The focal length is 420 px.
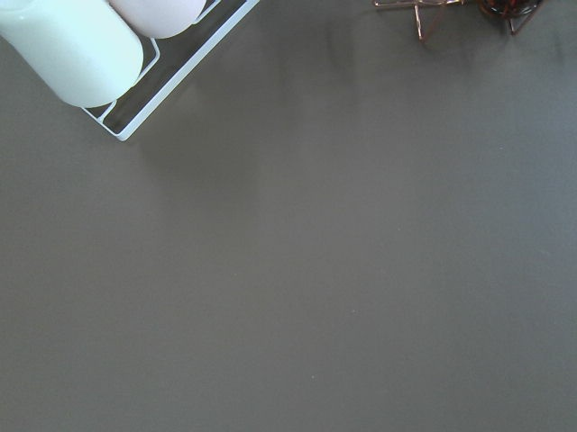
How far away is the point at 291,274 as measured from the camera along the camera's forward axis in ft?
1.204

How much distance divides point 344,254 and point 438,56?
0.212 metres

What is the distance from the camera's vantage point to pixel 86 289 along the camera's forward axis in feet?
1.201

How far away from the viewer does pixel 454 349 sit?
1.163 ft

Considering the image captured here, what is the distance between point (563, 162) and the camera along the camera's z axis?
382mm

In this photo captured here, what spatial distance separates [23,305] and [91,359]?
0.254 ft

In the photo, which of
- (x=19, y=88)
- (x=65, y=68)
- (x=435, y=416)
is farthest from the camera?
(x=19, y=88)

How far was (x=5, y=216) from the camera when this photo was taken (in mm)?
378

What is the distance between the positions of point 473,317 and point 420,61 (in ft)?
0.790

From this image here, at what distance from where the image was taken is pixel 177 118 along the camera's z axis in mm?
392

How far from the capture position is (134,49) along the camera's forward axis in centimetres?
30.8

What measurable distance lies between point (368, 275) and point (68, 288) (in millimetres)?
262

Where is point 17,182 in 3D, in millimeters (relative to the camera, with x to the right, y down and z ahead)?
(-249, -33, 383)

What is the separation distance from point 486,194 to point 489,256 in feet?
0.184

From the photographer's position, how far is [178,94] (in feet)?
1.301

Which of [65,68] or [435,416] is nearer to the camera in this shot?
[65,68]

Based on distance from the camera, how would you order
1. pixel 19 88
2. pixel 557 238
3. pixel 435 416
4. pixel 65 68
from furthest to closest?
1. pixel 19 88
2. pixel 557 238
3. pixel 435 416
4. pixel 65 68

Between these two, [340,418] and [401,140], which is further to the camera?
[401,140]

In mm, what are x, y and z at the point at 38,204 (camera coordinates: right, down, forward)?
(-227, -12, 379)

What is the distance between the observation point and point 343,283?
1.197ft

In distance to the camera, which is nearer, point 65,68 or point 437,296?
point 65,68

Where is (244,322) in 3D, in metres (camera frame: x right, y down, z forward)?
(-0.038, 0.090, 0.360)

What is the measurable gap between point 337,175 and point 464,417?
230 millimetres
